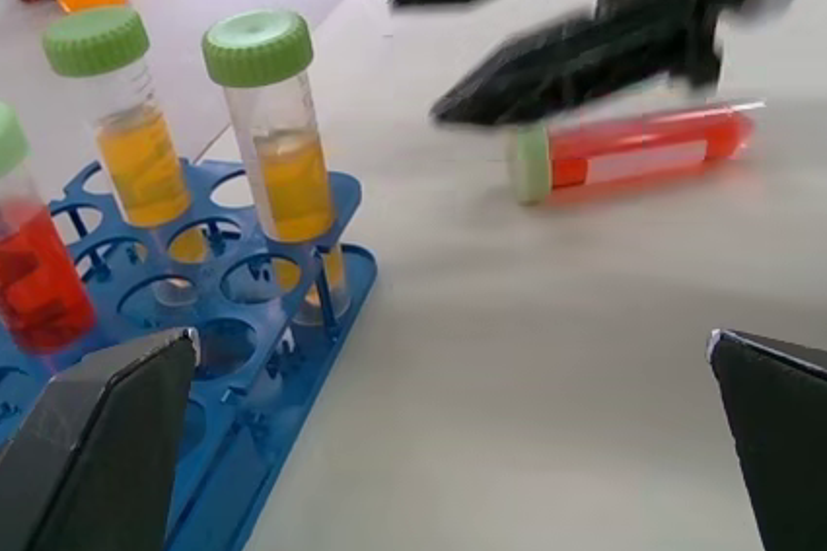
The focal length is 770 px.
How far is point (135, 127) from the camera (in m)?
0.273
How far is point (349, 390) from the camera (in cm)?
29.2
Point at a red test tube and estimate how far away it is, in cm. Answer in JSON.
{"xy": [685, 141], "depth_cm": 35.5}
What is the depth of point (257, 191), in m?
0.276
